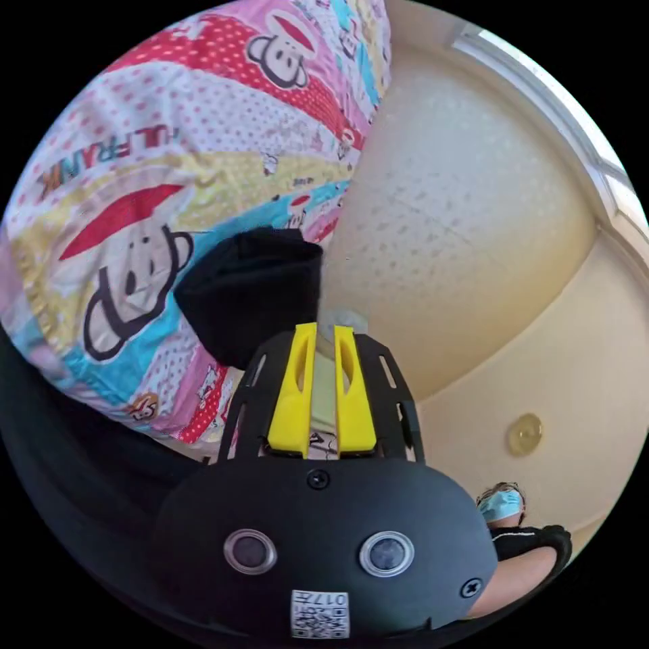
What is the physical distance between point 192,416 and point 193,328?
25.0 centimetres

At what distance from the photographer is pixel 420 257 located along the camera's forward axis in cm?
150.6

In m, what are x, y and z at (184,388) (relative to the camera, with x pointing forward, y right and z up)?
(0.342, -0.313, -0.125)

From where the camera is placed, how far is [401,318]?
6.587 feet

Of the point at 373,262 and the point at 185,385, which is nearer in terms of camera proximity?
the point at 185,385

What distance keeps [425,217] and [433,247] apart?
26.9 cm

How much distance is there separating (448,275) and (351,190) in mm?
1146

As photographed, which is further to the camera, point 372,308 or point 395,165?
point 372,308

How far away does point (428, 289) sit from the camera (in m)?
1.697

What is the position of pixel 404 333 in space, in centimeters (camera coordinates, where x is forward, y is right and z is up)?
(215.2, 91.4, -2.5)

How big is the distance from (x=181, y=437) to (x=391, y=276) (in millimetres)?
1849

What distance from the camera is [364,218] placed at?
139.8cm

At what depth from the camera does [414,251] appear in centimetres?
148.4

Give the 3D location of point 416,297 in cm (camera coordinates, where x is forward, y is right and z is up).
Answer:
(179.1, 89.7, 34.6)

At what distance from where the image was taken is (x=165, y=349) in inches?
10.30

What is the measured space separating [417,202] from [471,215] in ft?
1.552

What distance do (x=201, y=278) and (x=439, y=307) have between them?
81.53 inches

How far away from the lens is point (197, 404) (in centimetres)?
40.6

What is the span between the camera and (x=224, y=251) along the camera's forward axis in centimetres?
31.0

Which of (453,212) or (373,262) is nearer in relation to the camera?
(453,212)

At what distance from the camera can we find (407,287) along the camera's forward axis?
1744mm

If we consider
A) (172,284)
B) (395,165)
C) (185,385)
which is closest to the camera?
(172,284)

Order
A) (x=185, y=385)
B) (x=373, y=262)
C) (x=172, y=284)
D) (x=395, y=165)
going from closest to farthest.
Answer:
(x=172, y=284) < (x=185, y=385) < (x=395, y=165) < (x=373, y=262)
